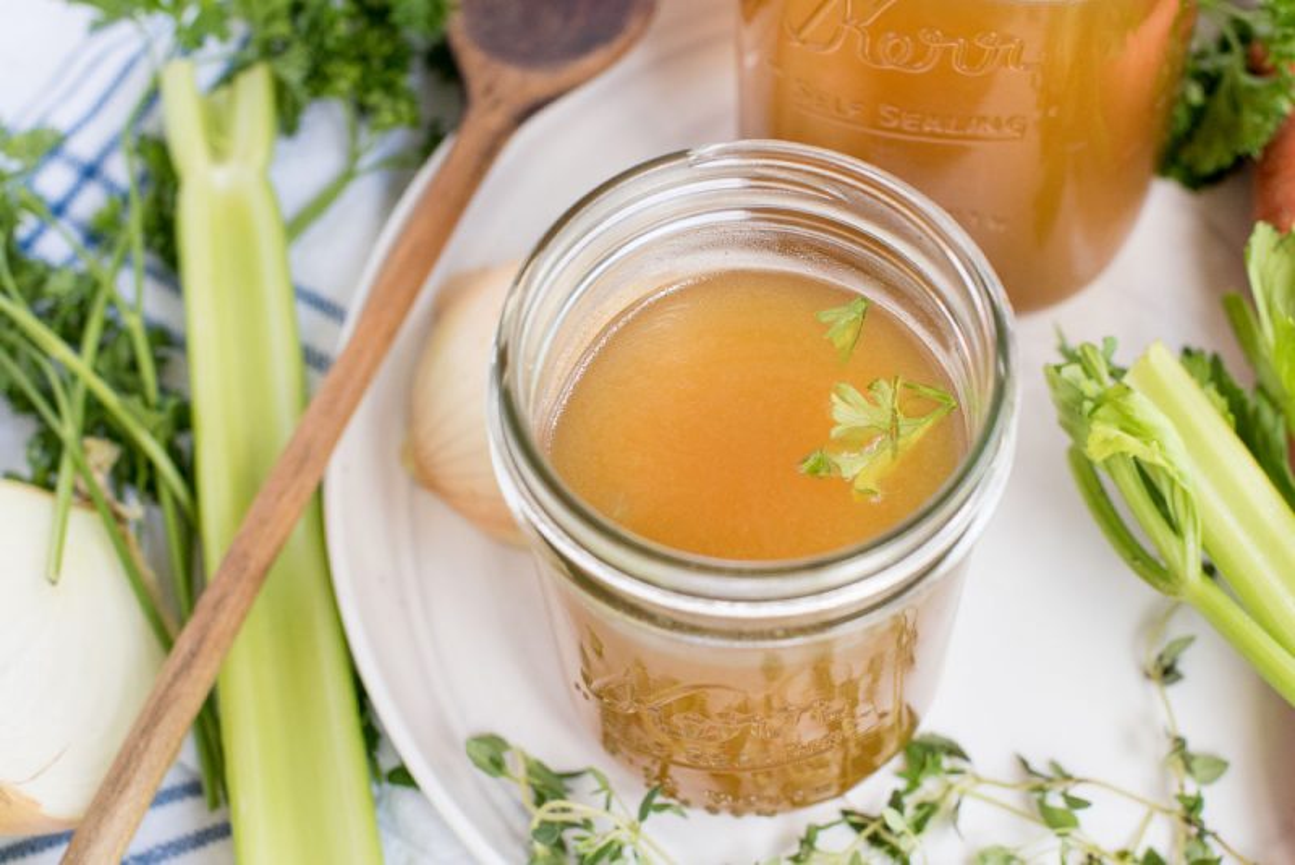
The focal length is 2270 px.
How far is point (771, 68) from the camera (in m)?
0.474
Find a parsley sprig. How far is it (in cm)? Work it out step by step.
Pixel: (876, 431)
Endpoints: (811, 477), (938, 387)
Span in pixels = √((938 - 811)² + (477 - 387)²) = 156 px
Actual span ≈ 2.6 cm
Depth = focal length · actual span / span in pixels = 2270 · 2.6 / 156 = 37.8 cm
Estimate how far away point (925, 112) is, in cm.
45.2
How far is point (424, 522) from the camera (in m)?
0.492
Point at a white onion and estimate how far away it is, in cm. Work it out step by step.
Pixel: (460, 402)
Endpoints: (460, 512), (463, 272)
Span in pixels = √((463 - 460)² + (512 - 272)²) = 240 px
Actual span ≈ 5.1 cm
Depth = focal length · actual span / span in pixels = 2270 · 5.1 / 240 = 48.2 cm
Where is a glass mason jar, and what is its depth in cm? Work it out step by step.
Pixel: (719, 622)
Endpoints: (748, 812), (753, 141)
Span in pixels = √((753 - 748)² + (812 - 141)²) = 671 px
Actual span ≈ 12.0 cm
Depth = focal length · actual span / span in pixels = 2270 · 12.0 / 671 = 40.6 cm
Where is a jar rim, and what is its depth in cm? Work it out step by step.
Pixel: (760, 577)
Endpoints: (502, 485), (1012, 363)
Span in pixels = √((1012 - 502)² + (485 - 363)²) = 524 px
Actual span ≈ 8.6 cm
Depth = focal length · actual span / span in pixels = 2270 · 8.6 / 524 = 37.3 cm
